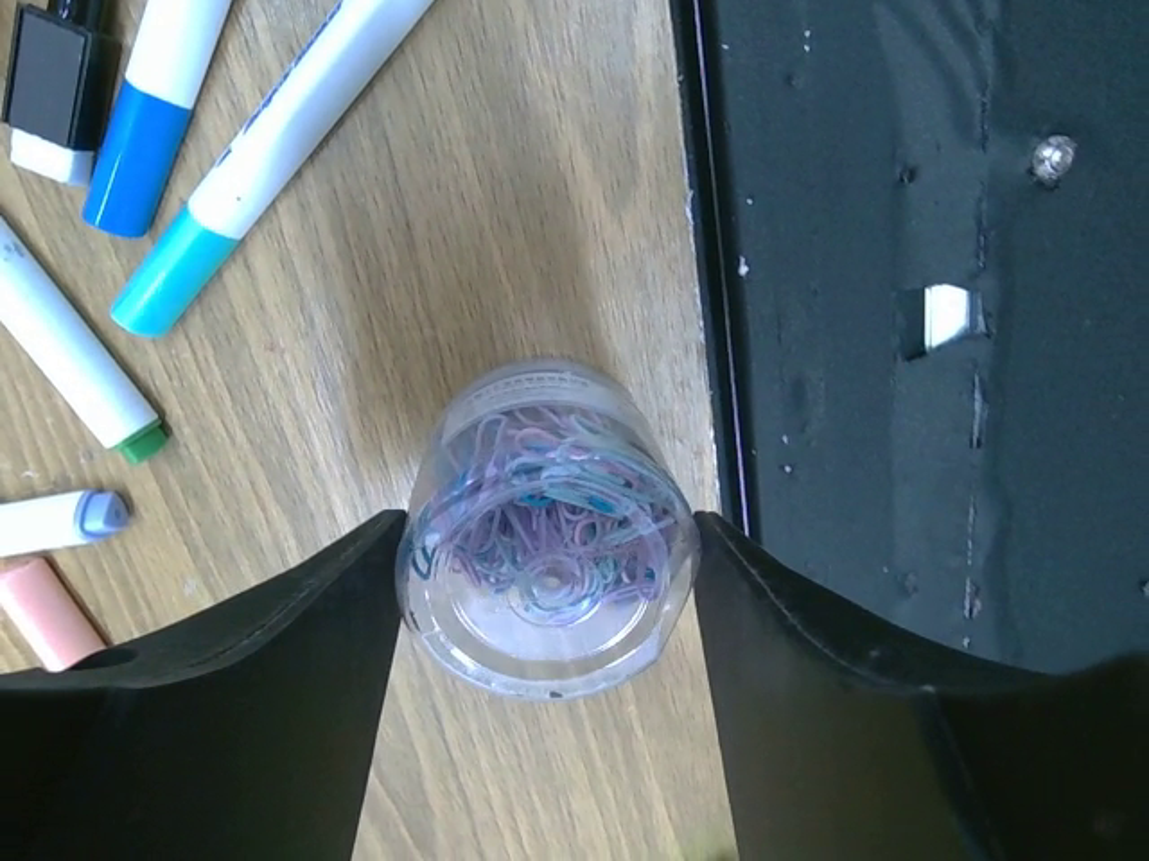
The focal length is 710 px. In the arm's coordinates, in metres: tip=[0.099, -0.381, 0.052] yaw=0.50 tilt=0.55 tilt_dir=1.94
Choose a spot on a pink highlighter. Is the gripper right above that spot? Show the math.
Pink highlighter: pixel (38, 601)
Going straight down, the gripper lands at: (549, 527)
Offset right in the picture ≈ -0.130 m
Offset up in the picture ≈ -0.030 m
Picture right, in the arm's axes = (cos(yaw), sin(yaw)) = (cos(0.50), sin(0.50)) = (0.878, 0.479)
Picture up, in the arm's axes = (-sin(yaw), cos(yaw)) = (-0.479, 0.878)
Move = offset right × picture right + offset up × picture up = -0.130 × (0.878, 0.479) + (-0.030) × (-0.479, 0.878) = (-0.100, -0.089) m
New position = tip + move = (0.099, -0.381) + (-0.100, -0.089) = (-0.001, -0.470) m
Length of the move = √((-0.100)² + (-0.089)²) = 0.134 m
Lined up (within 0.02 m)? 0.134 ≥ 0.02, so no
